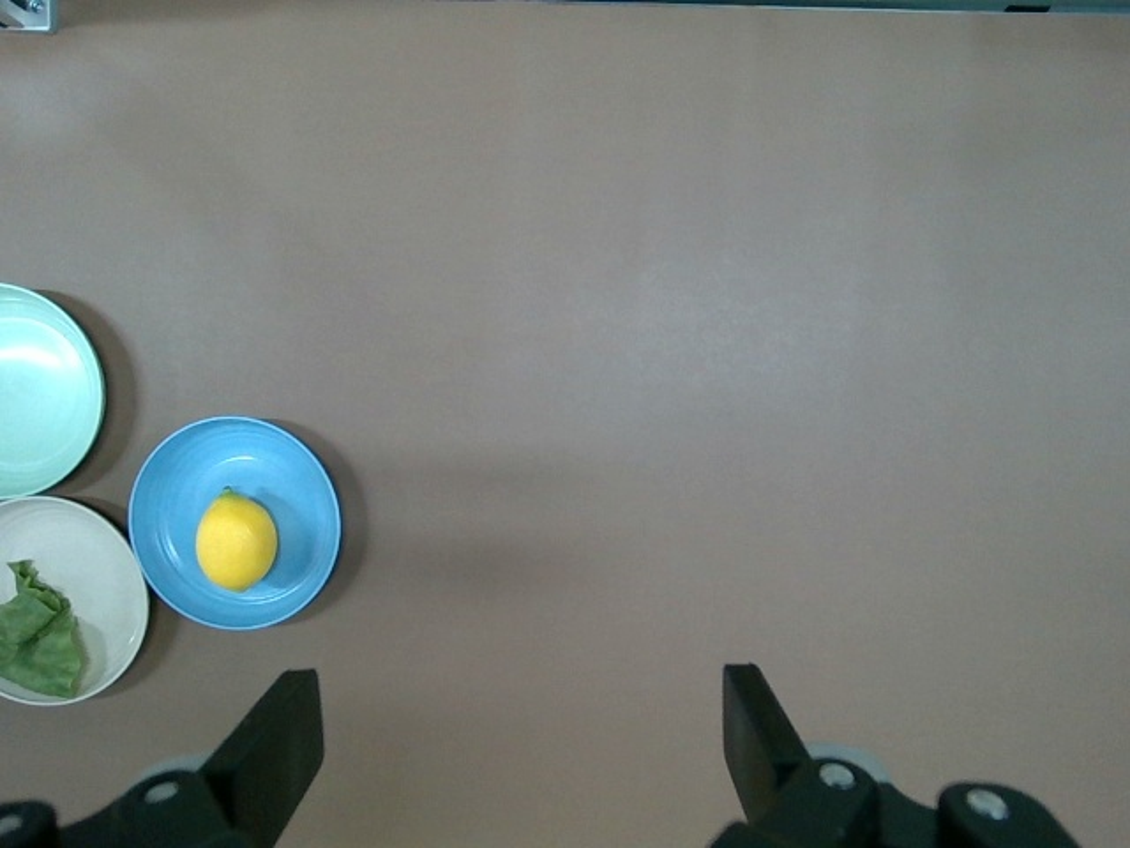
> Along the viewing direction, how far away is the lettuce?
Looks like 64 cm.
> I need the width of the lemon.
I'd put it at 7 cm.
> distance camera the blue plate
Close to 64 cm.
